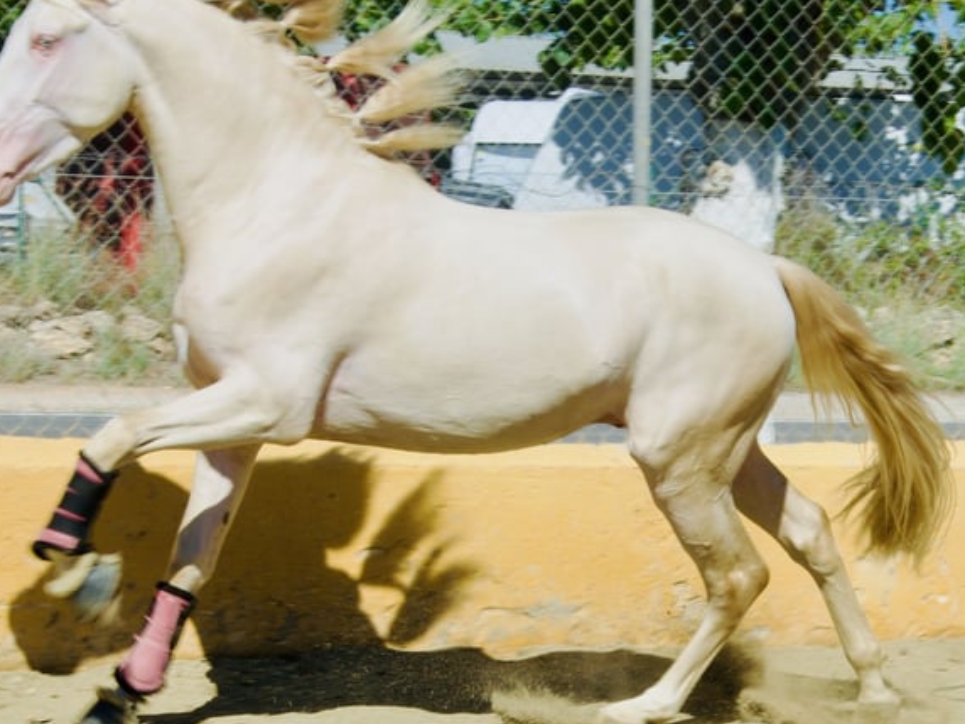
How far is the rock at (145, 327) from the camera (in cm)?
1043.7
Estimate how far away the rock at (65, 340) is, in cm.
1039.8
